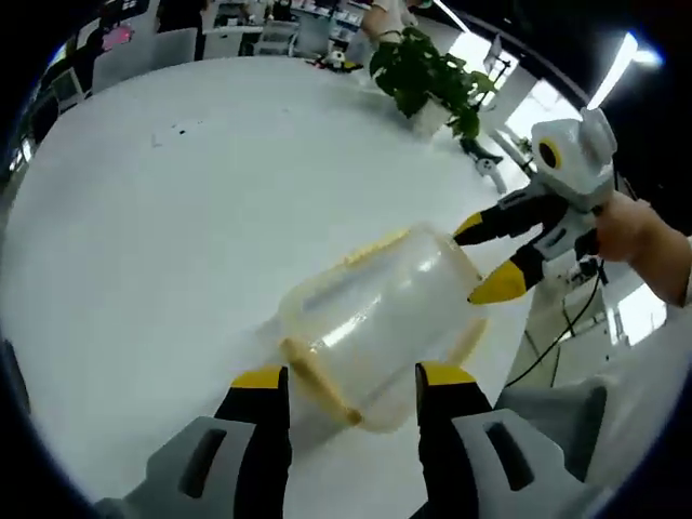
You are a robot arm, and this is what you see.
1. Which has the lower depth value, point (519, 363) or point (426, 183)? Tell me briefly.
Looks like point (426, 183).
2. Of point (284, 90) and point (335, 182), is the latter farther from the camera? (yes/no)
no
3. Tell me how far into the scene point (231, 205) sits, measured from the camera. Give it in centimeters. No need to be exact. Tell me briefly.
Around 22 cm.
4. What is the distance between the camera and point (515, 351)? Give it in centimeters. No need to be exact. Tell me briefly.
29 cm, roughly.
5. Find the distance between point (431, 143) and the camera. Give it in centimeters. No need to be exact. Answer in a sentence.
The depth is 56 cm.
